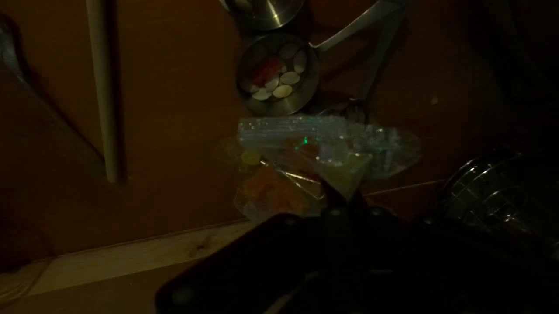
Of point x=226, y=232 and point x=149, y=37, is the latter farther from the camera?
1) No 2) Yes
1
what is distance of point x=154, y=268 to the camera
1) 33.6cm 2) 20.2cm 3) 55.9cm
1
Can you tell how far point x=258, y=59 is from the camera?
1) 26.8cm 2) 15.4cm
1
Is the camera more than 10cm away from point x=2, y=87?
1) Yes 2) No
1
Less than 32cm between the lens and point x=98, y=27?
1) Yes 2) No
1
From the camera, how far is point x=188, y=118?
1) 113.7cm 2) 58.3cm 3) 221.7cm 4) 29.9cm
4
